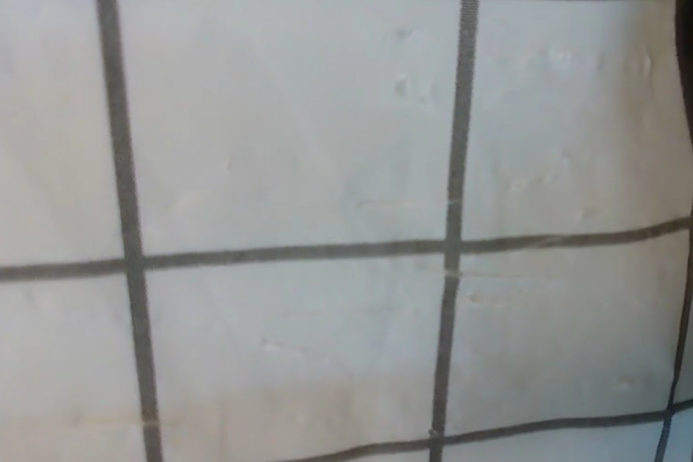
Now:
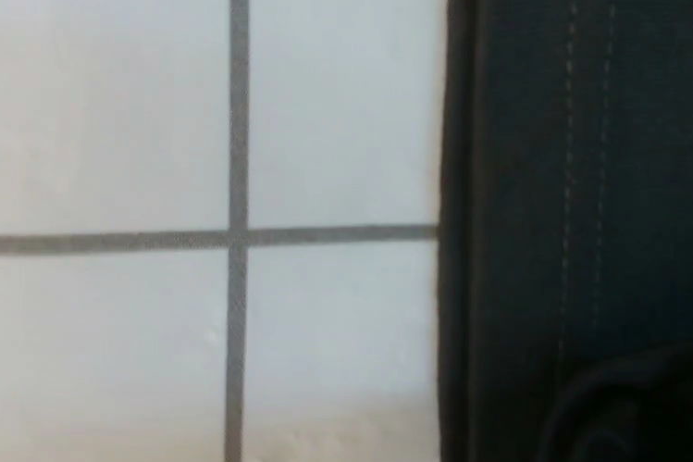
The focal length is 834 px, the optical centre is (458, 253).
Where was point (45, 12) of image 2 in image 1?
out of view
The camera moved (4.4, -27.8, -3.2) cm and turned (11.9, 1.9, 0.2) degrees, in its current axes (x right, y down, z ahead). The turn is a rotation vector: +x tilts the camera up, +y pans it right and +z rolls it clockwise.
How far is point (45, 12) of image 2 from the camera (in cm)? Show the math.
In image 1: out of view, so can't triangulate
Depth ~ 9.4 cm
